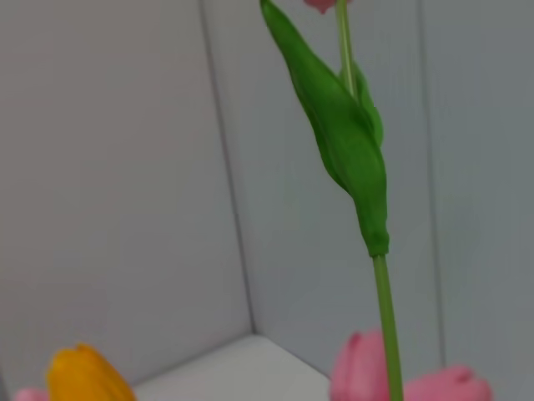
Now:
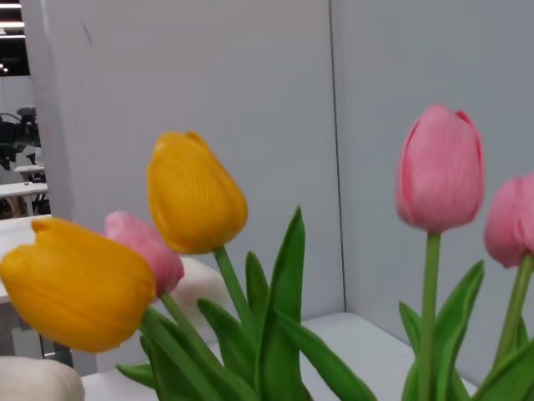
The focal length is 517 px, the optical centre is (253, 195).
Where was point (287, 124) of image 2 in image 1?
[183, 172]
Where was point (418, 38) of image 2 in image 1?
[292, 101]
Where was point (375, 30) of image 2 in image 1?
[256, 88]
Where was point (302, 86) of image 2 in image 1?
[194, 135]
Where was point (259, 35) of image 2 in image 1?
[148, 92]
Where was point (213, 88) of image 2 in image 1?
[107, 147]
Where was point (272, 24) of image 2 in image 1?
[160, 81]
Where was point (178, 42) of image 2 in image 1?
[67, 107]
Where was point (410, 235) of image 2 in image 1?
[300, 270]
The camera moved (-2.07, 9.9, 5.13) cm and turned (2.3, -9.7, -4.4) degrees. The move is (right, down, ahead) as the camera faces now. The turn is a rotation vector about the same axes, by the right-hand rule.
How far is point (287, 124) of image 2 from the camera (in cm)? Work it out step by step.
Match in image 1: (183, 172)
Lens distortion: small
With the camera's turn undone = (183, 172) rotated by (-2.3, 9.7, 4.4) degrees = (272, 191)
Shift in y = 191 − 124 = 67 px
Pixels from centre = 191 − 195 = -4 px
Depth = (focal length × move down − pixels from centre × move ahead) ÷ shift = (517 × 9.9 − (-4) × 5.13) ÷ 67 = (5118.3 − (-20.52)) ÷ 67 = 5138.82 ÷ 67 = 76.7 cm
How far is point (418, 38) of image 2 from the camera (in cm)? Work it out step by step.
Match in image 1: (292, 101)
Lens distortion: small
With the camera's turn undone = (292, 101) rotated by (-2.3, 9.7, 4.4) degrees = (388, 127)
Shift in y = 127 − 38 = 89 px
Pixels from centre = 127 − 195 = -68 px
Depth = (focal length × move down − pixels from centre × move ahead) ÷ shift = (517 × 9.9 − (-68) × 5.13) ÷ 89 = (5118.3 − (-348.84)) ÷ 89 = 5467.14 ÷ 89 = 61.4 cm
